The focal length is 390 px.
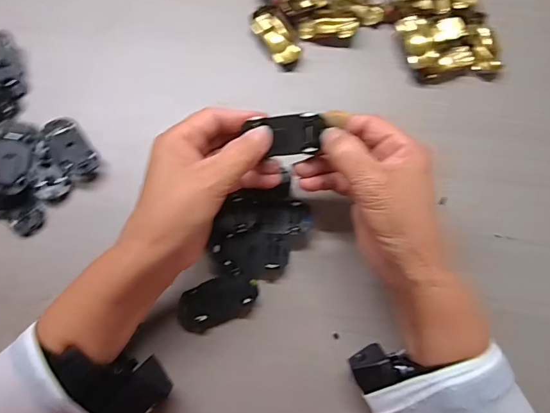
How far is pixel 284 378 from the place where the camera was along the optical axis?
33.8 cm

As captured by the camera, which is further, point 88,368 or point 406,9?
point 406,9

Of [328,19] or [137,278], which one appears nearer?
[137,278]

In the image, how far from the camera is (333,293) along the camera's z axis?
34.4 cm

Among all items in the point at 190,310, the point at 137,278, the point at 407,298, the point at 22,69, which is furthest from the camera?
the point at 22,69

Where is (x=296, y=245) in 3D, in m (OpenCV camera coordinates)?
(0.019, 0.035, 0.356)

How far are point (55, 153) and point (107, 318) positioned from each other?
0.590ft

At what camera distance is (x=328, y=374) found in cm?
33.3

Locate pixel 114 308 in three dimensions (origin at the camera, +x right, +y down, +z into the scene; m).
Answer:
(-0.105, 0.066, 0.251)

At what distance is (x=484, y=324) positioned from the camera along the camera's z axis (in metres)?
0.273

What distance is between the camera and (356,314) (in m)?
0.337

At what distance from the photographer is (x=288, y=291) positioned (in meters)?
0.347

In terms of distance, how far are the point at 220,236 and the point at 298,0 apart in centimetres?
26.5

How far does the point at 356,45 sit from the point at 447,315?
277 millimetres

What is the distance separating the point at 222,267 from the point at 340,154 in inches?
5.60

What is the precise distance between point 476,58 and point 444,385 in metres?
0.320

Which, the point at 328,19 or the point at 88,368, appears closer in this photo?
the point at 88,368

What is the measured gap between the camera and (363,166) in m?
0.260

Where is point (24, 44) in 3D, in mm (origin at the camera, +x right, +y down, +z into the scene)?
(-249, -161, 374)

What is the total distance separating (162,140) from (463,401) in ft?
0.863

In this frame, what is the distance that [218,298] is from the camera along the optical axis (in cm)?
32.6

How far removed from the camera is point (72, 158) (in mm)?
342

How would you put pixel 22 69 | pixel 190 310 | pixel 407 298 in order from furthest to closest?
pixel 22 69 → pixel 190 310 → pixel 407 298
